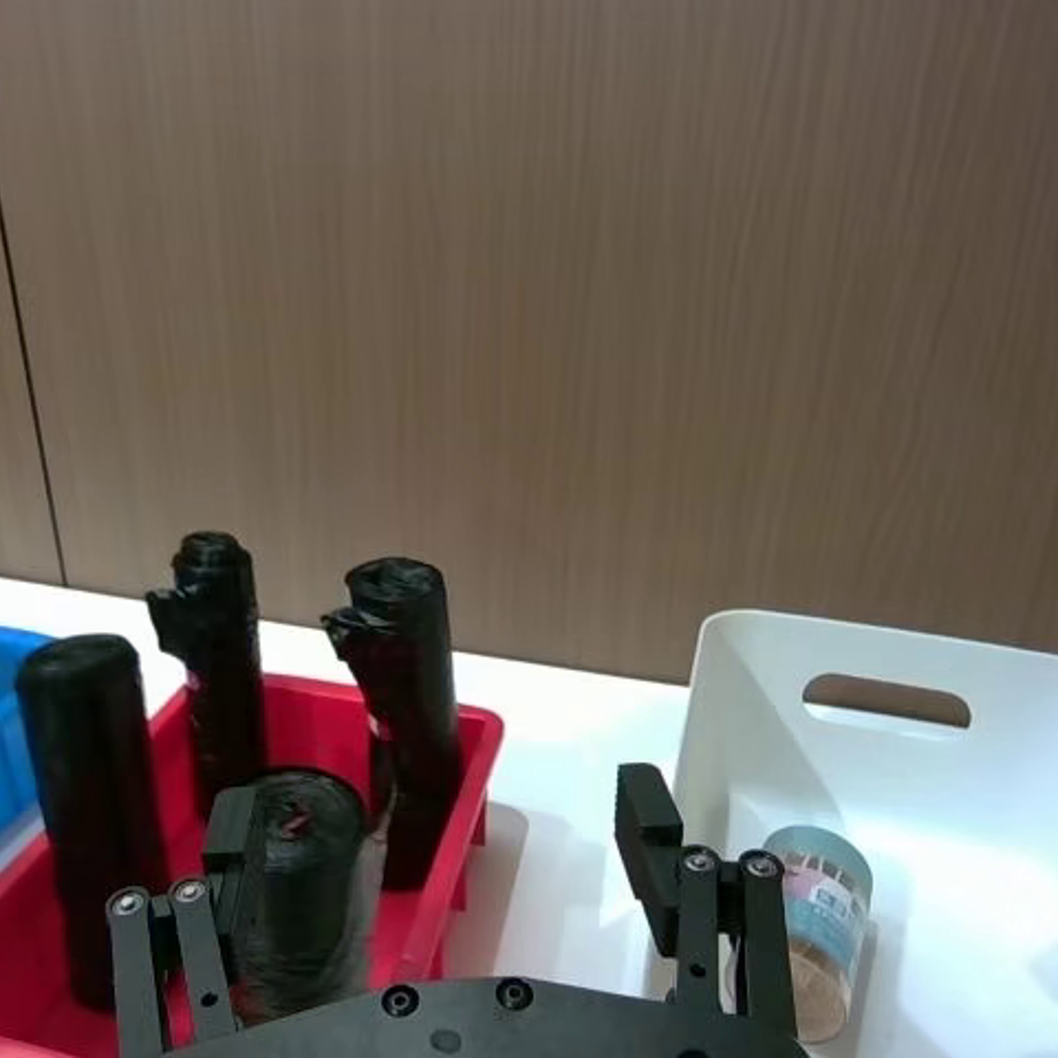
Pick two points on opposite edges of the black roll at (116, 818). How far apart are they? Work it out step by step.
Real size: about 4.1 cm
Edge pixels: (47, 829), (158, 813)
Size in pixels = sqrt((158 - 47)^2 + (829 - 813)^2) = 112 px
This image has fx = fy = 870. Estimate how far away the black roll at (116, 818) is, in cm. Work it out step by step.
Distance from the camera = focal length * real size / size in pixels = 870 * 4.1 / 112 = 31.8 cm
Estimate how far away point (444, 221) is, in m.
0.55
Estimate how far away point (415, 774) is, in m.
0.41
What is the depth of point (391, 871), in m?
0.42
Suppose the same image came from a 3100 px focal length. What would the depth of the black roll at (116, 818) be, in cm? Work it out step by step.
Distance from the camera = focal length * real size / size in pixels = 3100 * 4.1 / 112 = 113.5 cm
